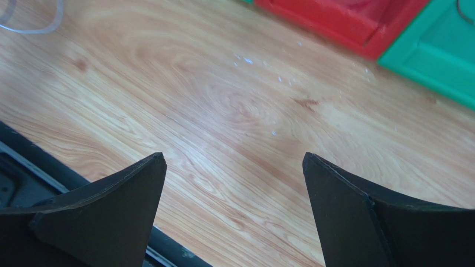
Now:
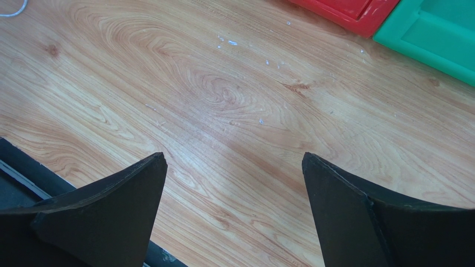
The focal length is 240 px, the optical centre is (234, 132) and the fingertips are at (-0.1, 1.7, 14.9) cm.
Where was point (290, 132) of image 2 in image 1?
[300, 143]
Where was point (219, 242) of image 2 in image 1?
[235, 241]
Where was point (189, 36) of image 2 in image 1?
[208, 54]
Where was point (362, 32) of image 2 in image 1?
[366, 56]
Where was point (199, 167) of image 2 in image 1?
[217, 174]
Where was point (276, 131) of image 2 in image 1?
[288, 142]
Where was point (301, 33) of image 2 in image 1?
[311, 53]
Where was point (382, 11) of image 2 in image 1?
[385, 40]
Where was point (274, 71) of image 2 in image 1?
[286, 88]
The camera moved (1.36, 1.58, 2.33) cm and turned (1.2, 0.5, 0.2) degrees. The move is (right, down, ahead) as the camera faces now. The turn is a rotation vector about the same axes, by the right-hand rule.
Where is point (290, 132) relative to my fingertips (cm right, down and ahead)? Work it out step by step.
In image 1: (300, 143)
Lens distortion: small
Corrected for the turn = (300, 143) rotated by (-1.2, -0.5, -0.2) degrees = (298, 148)
Shift in y = 148 − 132 = 16 px
Pixels from centre = 148 − 132 = 16 px
Depth = (focal length × move down − pixels from centre × move ahead) ÷ shift = (240 × 1.58 − 16 × 2.33) ÷ 16 = (379.2 − 37.28) ÷ 16 = 341.92 ÷ 16 = 21.4 cm
Right of the camera = (x − centre x) × depth ÷ focal length = (290 − 234) × 21.4 ÷ 240 = 5.0 cm
Down from the camera = (y − centre y) × depth ÷ focal length = (132 − 132) × 21.4 ÷ 240 = 0.0 cm
Offset = (right, down, depth) − fingertips = (5.0, 0.0, 21.4) − (-0.1, 1.7, 14.9) = (5.1, -1.7, 6.5) cm
Would closing now pinch that exact spot? no
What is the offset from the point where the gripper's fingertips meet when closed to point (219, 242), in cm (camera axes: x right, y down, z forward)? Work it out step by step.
In image 1: (235, 241)
Lens distortion: small
Corrected for the turn = (235, 241) rotated by (-1.2, -0.5, -0.2) degrees = (233, 247)
Shift in x = 233 − 219 = 14 px
Pixels from centre = 233 − 234 = -1 px
Depth = (focal length × move right − pixels from centre × move ahead) ÷ shift = (240 × 1.36 − (-1) × 2.33) ÷ 14 = (326.4 − (-2.33)) ÷ 14 = 328.73 ÷ 14 = 23.5 cm
Right of the camera = (x − centre x) × depth ÷ focal length = (219 − 234) × 23.5 ÷ 240 = -1.5 cm
Down from the camera = (y − centre y) × depth ÷ focal length = (242 − 132) × 23.5 ÷ 240 = 10.8 cm
Offset = (right, down, depth) − fingertips = (-1.5, 10.8, 23.5) − (-0.1, 1.7, 14.9) = (-1.4, 9.1, 8.6) cm
Would closing now pinch that exact spot? no
